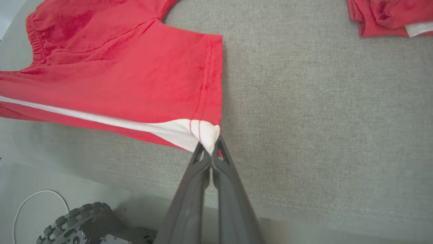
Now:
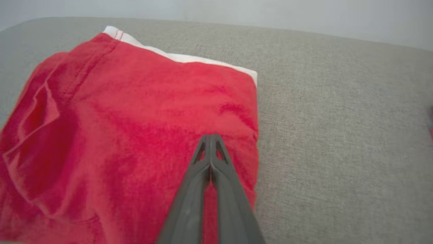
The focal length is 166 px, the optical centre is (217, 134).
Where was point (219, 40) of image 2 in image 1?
out of view
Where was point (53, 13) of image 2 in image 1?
out of view
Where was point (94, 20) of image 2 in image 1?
out of view
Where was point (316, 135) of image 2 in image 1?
out of view
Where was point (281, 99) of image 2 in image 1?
out of view
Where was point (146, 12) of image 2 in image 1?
out of view
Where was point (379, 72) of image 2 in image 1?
out of view
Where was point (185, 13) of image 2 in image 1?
out of view
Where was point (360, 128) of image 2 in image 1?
out of view
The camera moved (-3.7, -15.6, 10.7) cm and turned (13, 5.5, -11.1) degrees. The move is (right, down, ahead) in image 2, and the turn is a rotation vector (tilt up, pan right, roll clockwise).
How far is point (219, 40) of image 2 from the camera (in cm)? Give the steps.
Same point in image 1: out of view, so can't triangulate
Depth by eye ≈ 24.3 cm
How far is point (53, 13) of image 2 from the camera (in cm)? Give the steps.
Same point in image 1: out of view, so can't triangulate
Depth by eye ≈ 52.0 cm
